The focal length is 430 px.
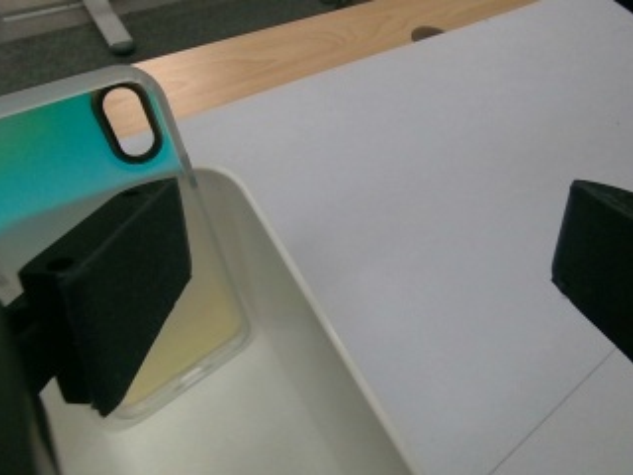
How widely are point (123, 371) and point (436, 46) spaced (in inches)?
16.51

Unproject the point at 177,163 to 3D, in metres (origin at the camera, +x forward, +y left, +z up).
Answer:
(0.172, 0.054, 0.029)

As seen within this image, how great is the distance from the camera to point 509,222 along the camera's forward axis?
302 millimetres

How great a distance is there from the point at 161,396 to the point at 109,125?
0.135m

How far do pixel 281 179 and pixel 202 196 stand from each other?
0.121 metres

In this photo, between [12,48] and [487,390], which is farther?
[12,48]

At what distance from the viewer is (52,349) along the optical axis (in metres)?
0.068

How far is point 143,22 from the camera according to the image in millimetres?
1427

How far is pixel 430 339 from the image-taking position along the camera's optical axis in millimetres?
249

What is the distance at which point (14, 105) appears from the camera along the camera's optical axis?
0.425ft

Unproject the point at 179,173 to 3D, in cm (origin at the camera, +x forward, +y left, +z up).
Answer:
(17.5, 5.4, 2.6)

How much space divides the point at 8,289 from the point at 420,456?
0.639 feet

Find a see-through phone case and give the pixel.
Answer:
[32, 167]

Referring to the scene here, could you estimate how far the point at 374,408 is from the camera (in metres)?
0.135

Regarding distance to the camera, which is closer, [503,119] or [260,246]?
[260,246]

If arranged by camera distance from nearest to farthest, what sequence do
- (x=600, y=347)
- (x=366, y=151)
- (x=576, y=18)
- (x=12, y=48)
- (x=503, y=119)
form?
(x=600, y=347)
(x=366, y=151)
(x=503, y=119)
(x=576, y=18)
(x=12, y=48)

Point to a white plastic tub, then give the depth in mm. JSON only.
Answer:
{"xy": [321, 327], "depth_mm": 151}

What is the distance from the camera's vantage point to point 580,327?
26.2 cm

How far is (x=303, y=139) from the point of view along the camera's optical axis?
32.4 cm
